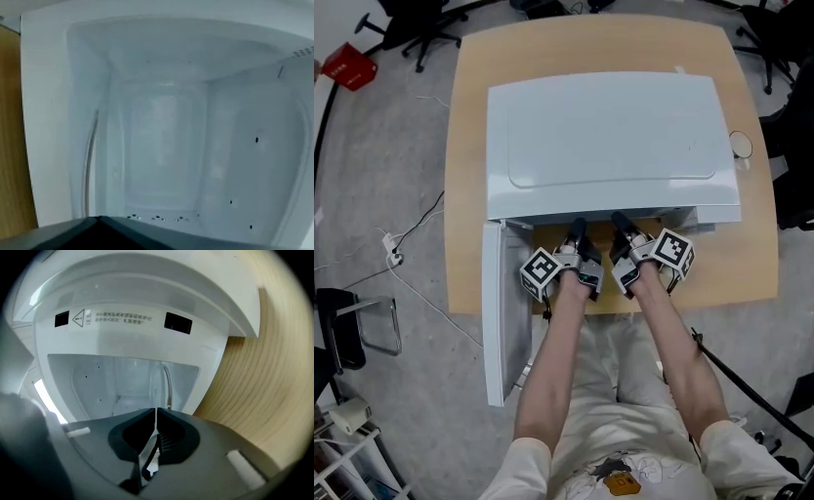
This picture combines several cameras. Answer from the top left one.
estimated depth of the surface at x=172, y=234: 8cm
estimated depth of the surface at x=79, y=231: 7cm
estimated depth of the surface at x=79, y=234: 7cm
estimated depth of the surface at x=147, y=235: 8cm
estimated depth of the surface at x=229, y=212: 28cm
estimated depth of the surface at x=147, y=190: 33cm
